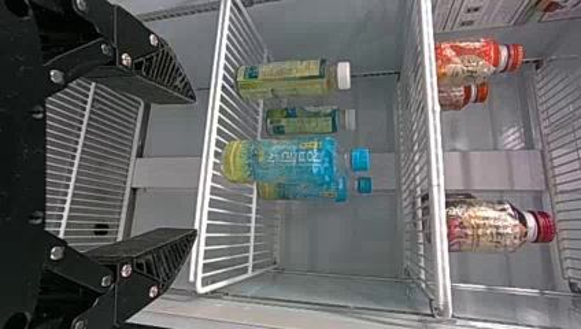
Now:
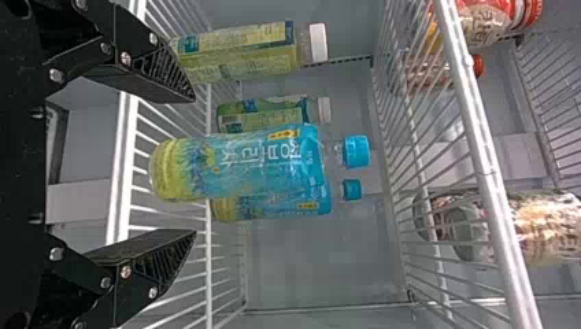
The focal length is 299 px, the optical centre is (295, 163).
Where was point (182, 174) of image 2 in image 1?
[242, 165]
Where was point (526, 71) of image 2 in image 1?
[541, 94]
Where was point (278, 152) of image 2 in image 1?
[305, 157]
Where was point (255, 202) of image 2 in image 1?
[289, 187]
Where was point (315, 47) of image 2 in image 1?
[341, 79]
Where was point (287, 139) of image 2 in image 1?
[312, 148]
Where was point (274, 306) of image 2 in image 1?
[298, 269]
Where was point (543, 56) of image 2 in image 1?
[556, 82]
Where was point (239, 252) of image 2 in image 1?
[274, 224]
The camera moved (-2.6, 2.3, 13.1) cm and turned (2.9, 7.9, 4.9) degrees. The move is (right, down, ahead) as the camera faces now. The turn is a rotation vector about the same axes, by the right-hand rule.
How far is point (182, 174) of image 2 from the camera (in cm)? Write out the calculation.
In image 1: (242, 165)
Lens distortion: small
Corrected for the turn = (242, 165) rotated by (-2.9, -7.9, -4.9) degrees = (199, 187)
Shift in x = 199 - 182 = 17 px
Pixels from centre = 199 - 295 = -96 px
Depth = (focal length · move right - pixels from centre · move ahead) / shift = (299 · (-2.6) - (-96) · 13.1) / 17 = (-777.4 - (-1257.6)) / 17 = 480.2 / 17 = 28.2 cm
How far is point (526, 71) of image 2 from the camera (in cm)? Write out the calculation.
In image 1: (541, 94)
Lens distortion: small
Corrected for the turn = (541, 94) rotated by (-2.9, -7.9, -4.9) degrees = (471, 98)
Shift in x = 471 - 526 = -55 px
Pixels from centre = 471 - 295 = 176 px
Depth = (focal length · move right - pixels from centre · move ahead) / shift = (299 · (-2.6) - 176 · 13.1) / (-55) = (-777.4 - 2305.6) / (-55) = -3083 / (-55) = 56.1 cm
